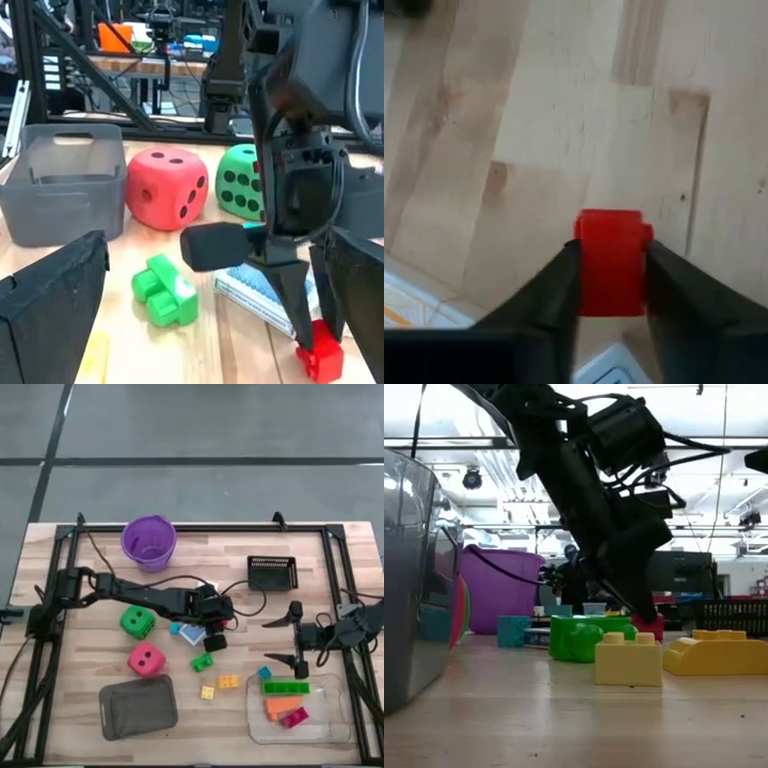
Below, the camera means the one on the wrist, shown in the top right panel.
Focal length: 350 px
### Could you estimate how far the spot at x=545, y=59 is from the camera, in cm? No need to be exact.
Depth: 16 cm.

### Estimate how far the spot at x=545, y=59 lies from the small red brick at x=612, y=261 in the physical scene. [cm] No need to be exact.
Straight line: 10 cm.

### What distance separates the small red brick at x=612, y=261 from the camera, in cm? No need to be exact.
Somewhere near 10 cm.

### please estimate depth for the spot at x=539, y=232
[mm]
Looks like 140 mm.

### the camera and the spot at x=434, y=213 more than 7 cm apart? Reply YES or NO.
YES

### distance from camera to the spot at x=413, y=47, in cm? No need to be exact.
That's 17 cm.

